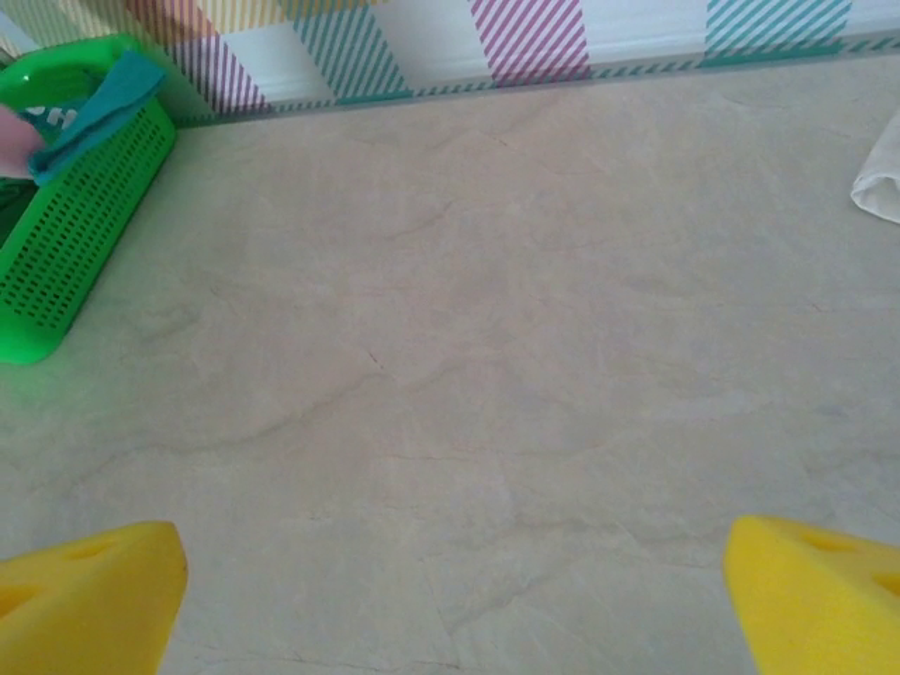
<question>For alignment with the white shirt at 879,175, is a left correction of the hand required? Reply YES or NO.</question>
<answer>NO.</answer>
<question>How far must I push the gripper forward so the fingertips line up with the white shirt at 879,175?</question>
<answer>9.7 in.</answer>
